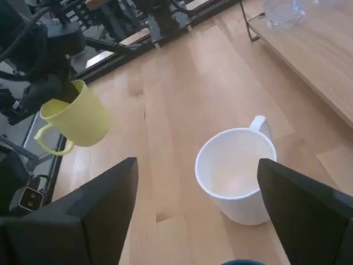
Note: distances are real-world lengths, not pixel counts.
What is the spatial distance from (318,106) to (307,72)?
0.053 metres

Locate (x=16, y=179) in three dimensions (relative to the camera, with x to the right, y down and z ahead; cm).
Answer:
(-33.5, 9.9, 49.7)

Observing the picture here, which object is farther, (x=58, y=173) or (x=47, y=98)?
(x=58, y=173)

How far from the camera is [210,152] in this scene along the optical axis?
0.278 m

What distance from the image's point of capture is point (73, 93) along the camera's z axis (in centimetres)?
37.7

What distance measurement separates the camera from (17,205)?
433 mm

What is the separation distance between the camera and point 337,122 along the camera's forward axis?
12.49 inches

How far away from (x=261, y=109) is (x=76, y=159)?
40.7 cm

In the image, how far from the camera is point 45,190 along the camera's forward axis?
0.494m

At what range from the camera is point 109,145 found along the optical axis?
515 millimetres

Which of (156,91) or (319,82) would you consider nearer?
(319,82)

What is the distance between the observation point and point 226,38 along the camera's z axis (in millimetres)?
575

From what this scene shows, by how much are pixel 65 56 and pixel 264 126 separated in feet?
0.975

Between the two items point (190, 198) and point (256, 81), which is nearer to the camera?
point (190, 198)

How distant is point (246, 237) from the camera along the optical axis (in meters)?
0.280

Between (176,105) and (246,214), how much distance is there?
0.293 m

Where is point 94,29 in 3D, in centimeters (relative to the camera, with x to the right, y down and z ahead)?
(-70.1, -87.8, 202.1)
